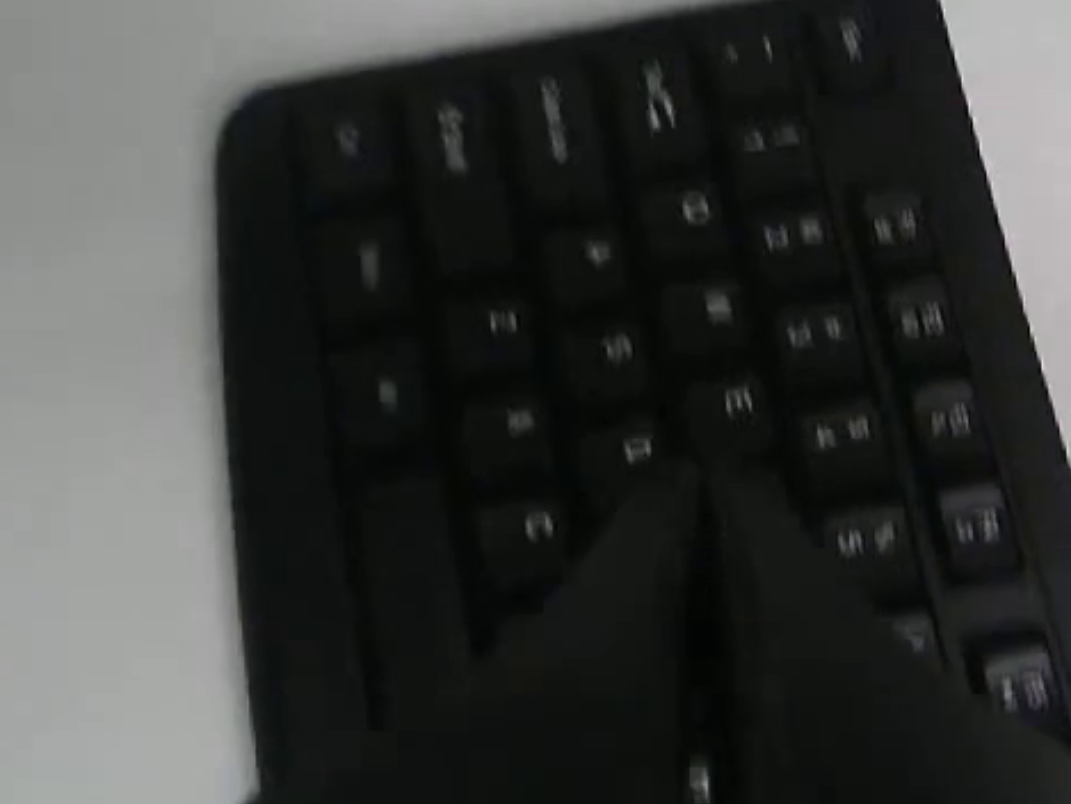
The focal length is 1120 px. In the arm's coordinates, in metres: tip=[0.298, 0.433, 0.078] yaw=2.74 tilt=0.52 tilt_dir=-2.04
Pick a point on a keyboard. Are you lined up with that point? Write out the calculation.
Keyboard: pixel (535, 270)
Spot straight below the gripper: (667, 540)
Gap right in the image: about -0.025 m
Gap up in the image: about 0.048 m
Image right, in the arm's axes = (cos(yaw), sin(yaw)) = (cos(2.74), sin(2.74)) = (-0.920, 0.391)
Image up, in the arm's axes = (-sin(yaw), cos(yaw)) = (-0.391, -0.920)
Move = gap right * image right + gap up * image up = -0.025 * (-0.920, 0.391) + 0.048 * (-0.391, -0.920) = (0.004, -0.054) m
Goal = tip + move = (0.298, 0.433) + (0.004, -0.054) = (0.302, 0.379) m
Distance to move = sqrt(0.004^2 + (-0.054)^2) = 0.054 m
Lined up (within 0.02 m)? 0.054 >= 0.02, so no
